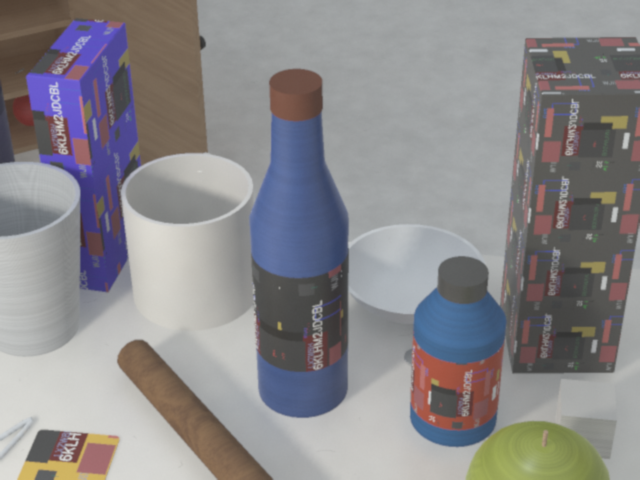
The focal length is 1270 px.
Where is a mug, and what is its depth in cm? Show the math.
Pixel: (192, 256)
Edge pixels: (183, 154), (200, 329)
Span in pixels = sqrt((200 - 183)^2 + (329 - 154)^2) = 176 px
Physical span ≈ 12.6 cm
Depth = focal length * physical span / span in pixels = 1270 * 12.6 / 176 = 90.9 cm
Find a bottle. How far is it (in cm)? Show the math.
Pixel: (457, 356)
Edge pixels: (412, 349), (503, 353)
Span in pixels = sqrt((503 - 412)^2 + (353 - 349)^2) = 91 px
Physical span ≈ 5.5 cm
Depth = focal length * physical span / span in pixels = 1270 * 5.5 / 91 = 76.8 cm
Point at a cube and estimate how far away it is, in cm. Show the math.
Pixel: (589, 412)
Edge pixels: (556, 416), (616, 421)
Span in pixels = sqrt((616 - 556)^2 + (421 - 416)^2) = 60 px
Physical span ≈ 3.7 cm
Depth = focal length * physical span / span in pixels = 1270 * 3.7 / 60 = 78.3 cm
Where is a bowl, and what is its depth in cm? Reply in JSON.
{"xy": [400, 267], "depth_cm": 94.2}
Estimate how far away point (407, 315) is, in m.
0.86
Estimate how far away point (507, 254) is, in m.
0.87
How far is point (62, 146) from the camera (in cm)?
86.0
